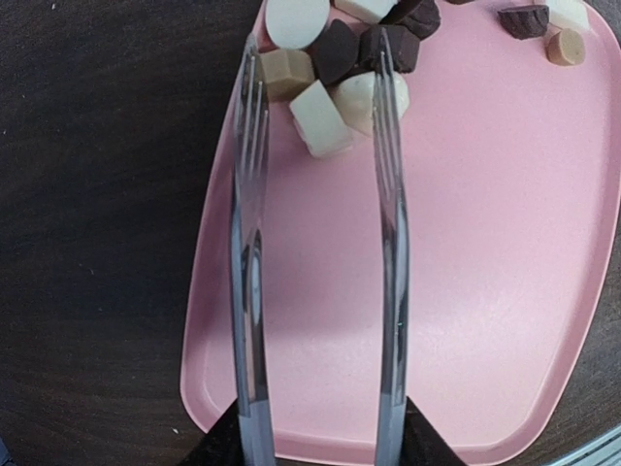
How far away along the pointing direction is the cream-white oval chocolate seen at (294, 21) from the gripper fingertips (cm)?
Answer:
8.3 cm
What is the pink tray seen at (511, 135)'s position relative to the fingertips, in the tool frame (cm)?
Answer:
9.8 cm right; 7.8 cm up; 9.1 cm forward
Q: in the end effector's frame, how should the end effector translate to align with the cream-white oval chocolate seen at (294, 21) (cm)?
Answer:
1.2 cm left; 12.4 cm up
